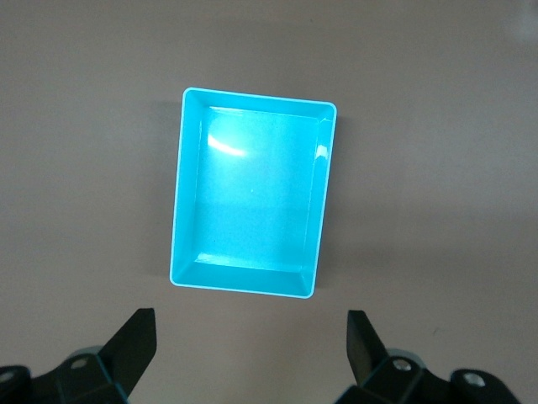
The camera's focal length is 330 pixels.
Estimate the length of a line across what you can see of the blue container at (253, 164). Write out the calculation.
Actual size ≈ 32.8 cm
Edges: (241, 291), (260, 96)
Size in the image = √((260 - 241)² + (291 - 96)²) = 196 px
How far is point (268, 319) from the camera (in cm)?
65.3
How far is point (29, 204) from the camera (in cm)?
61.8
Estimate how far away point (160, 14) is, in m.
0.58
